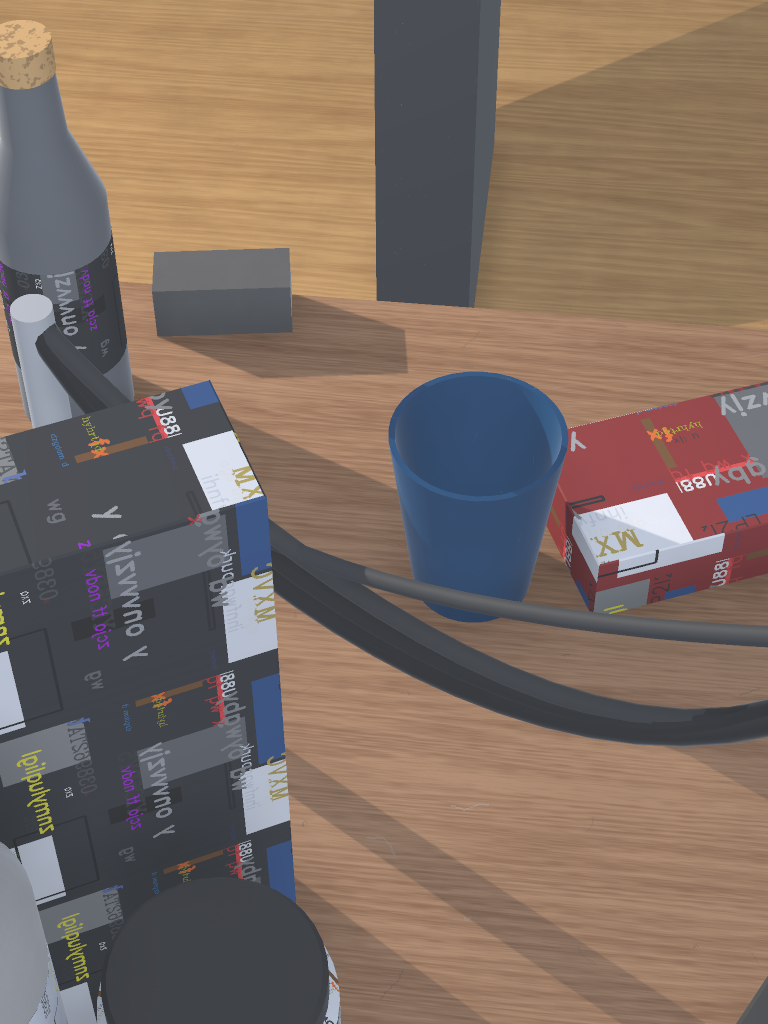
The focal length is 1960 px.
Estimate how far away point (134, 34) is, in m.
2.72
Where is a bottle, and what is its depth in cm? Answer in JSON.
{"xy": [54, 212], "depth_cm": 93.8}
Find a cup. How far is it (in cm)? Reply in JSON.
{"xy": [476, 458], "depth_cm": 96.2}
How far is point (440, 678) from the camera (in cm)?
76.9
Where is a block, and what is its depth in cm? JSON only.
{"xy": [222, 292], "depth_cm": 107.5}
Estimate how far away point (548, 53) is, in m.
2.69
